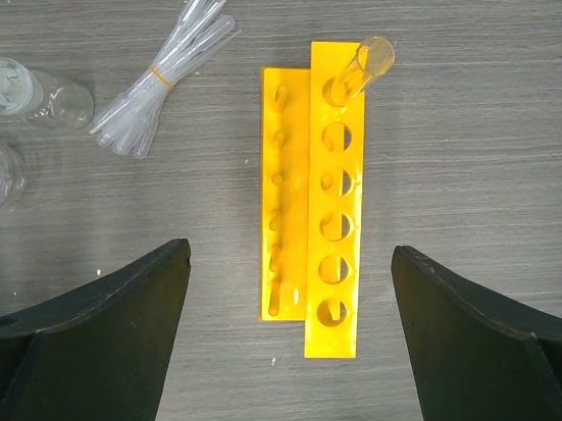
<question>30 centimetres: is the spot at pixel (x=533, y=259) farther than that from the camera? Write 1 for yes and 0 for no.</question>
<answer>1</answer>
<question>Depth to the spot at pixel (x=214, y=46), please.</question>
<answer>Approximately 35.2 centimetres.</answer>
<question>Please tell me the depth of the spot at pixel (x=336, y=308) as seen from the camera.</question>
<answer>Approximately 29.2 centimetres.</answer>
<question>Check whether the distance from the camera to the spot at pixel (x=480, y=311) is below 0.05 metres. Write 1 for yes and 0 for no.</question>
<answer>0</answer>
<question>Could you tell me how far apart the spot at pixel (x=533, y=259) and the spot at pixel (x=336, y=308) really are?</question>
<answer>Approximately 23.0 centimetres.</answer>
